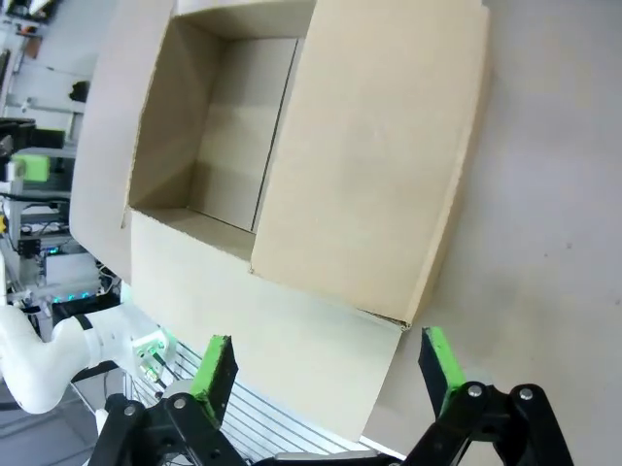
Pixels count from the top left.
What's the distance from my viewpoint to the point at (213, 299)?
34.0 centimeters
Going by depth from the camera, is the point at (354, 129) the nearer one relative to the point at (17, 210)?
Yes
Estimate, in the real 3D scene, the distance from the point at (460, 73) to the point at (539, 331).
24.4 centimeters
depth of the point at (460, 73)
20.0 centimeters
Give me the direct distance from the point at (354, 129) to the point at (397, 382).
27.0 centimeters
